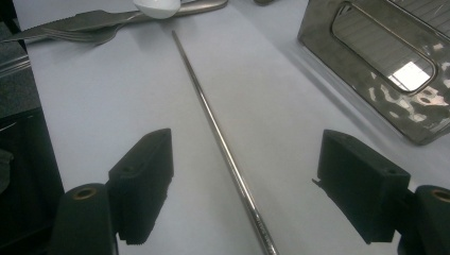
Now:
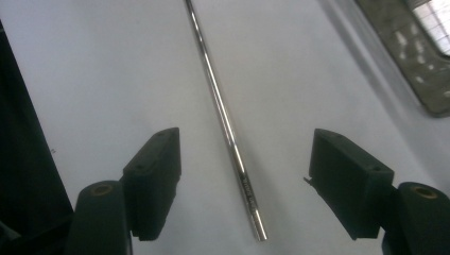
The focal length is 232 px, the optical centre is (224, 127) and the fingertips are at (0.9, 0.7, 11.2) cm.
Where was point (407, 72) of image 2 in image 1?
[382, 111]
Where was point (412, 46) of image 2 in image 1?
[378, 89]
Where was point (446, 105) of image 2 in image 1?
[425, 134]
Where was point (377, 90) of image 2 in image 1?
[362, 128]
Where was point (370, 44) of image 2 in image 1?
[345, 93]
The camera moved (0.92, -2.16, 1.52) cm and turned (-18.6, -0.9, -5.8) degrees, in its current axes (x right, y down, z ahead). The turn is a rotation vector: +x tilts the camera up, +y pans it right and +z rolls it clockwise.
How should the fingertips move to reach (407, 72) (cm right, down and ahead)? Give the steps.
Match in image 1: (382, 111)
Lens distortion: small
Without the rotation = (382, 111) rotated by (18.6, 0.9, 5.8) degrees = (403, 49)
Disparity in y = 49 - 72 = -23 px
Pixels from centre = 49 - 127 = -78 px
Depth = (focal length * move down - pixels from centre * move ahead) / disparity = (232 * (-2.16) - (-78) * 1.52) / (-23) = (-501.12 - (-118.56)) / (-23) = -382.56 / (-23) = 16.6 cm
Right of the camera = (x - centre x) * depth / focal length = (407 - 224) * 16.6 / 232 = 13.1 cm
Down from the camera = (y - centre y) * depth / focal length = (72 - 127) * 16.6 / 232 = -3.9 cm
From the fingertips = (right, down, depth) - fingertips = (13.1, -3.9, 16.6) - (0.9, 0.7, 11.2) = (12.2, -4.6, 5.4) cm
Is that point where the fingertips would close? no
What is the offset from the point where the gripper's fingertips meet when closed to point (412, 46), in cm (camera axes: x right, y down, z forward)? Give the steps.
Match in image 1: (378, 89)
Lens distortion: small
Without the rotation = (378, 89) rotated by (18.6, 0.9, 5.8) degrees = (407, 22)
Disparity in y = 22 - 46 = -24 px
Pixels from centre = 22 - 127 = -105 px
Depth = (focal length * move down - pixels from centre * move ahead) / disparity = (232 * (-2.16) - (-105) * 1.52) / (-24) = (-501.12 - (-159.6)) / (-24) = -341.52 / (-24) = 14.2 cm
Right of the camera = (x - centre x) * depth / focal length = (412 - 224) * 14.2 / 232 = 11.5 cm
Down from the camera = (y - centre y) * depth / focal length = (46 - 127) * 14.2 / 232 = -5.0 cm
From the fingertips = (right, down, depth) - fingertips = (11.5, -5.0, 14.2) - (0.9, 0.7, 11.2) = (10.6, -5.7, 3.0) cm
Is that point where the fingertips would close? no
